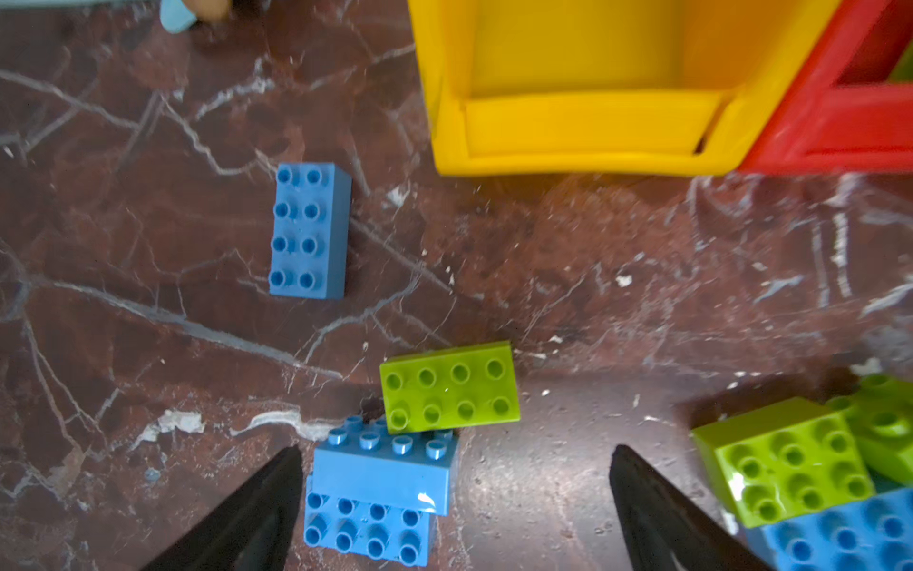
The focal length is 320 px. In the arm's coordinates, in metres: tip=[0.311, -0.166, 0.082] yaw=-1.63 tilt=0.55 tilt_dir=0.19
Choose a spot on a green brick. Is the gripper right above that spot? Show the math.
Green brick: at (454, 387)
Going straight down, the gripper lands at: (468, 410)
Offset right in the image ≈ -0.007 m
Offset up in the image ≈ 0.009 m
Image right, in the arm's axes = (cos(yaw), sin(yaw)) = (cos(-1.63), sin(-1.63)) = (-0.059, -0.998)
Image up, in the arm's axes = (-sin(yaw), cos(yaw)) = (0.998, -0.059)
Move = offset right × image right + offset up × image up = -0.007 × (-0.059, -0.998) + 0.009 × (0.998, -0.059) = (0.009, 0.006) m
Target = tip + move = (0.311, -0.166) + (0.009, 0.006) = (0.320, -0.160) m
Distance to move = √(0.009² + 0.006²) = 0.011 m
Lined up (within 0.02 m)? 0.011 < 0.02, so yes
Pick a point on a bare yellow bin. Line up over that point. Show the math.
Bare yellow bin: at (632, 93)
Going straight down, the gripper lands at: (468, 410)
Offset right in the image ≈ 0.063 m
Offset up in the image ≈ 0.117 m
Image right, in the arm's axes = (cos(yaw), sin(yaw)) = (cos(-1.63), sin(-1.63)) = (-0.059, -0.998)
Image up, in the arm's axes = (-sin(yaw), cos(yaw)) = (0.998, -0.059)
Move = offset right × image right + offset up × image up = 0.063 × (-0.059, -0.998) + 0.117 × (0.998, -0.059) = (0.113, -0.070) m
Target = tip + move = (0.311, -0.166) + (0.113, -0.070) = (0.424, -0.236) m
Distance to move = √(0.113² + (-0.070)²) = 0.133 m
Lined up already (within 0.02 m)? 0.133 ≥ 0.02, so no
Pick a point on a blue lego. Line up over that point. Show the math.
Blue lego: at (312, 185)
Going straight down, the gripper lands at: (468, 410)
Offset right in the image ≈ -0.077 m
Offset up in the image ≈ 0.101 m
Image right, in the arm's axes = (cos(yaw), sin(yaw)) = (cos(-1.63), sin(-1.63)) = (-0.059, -0.998)
Image up, in the arm's axes = (-sin(yaw), cos(yaw)) = (0.998, -0.059)
Move = offset right × image right + offset up × image up = -0.077 × (-0.059, -0.998) + 0.101 × (0.998, -0.059) = (0.105, 0.071) m
Target = tip + move = (0.311, -0.166) + (0.105, 0.071) = (0.416, -0.095) m
Distance to move = √(0.105² + 0.071²) = 0.127 m
Lined up already (within 0.02 m)? 0.127 ≥ 0.02, so no
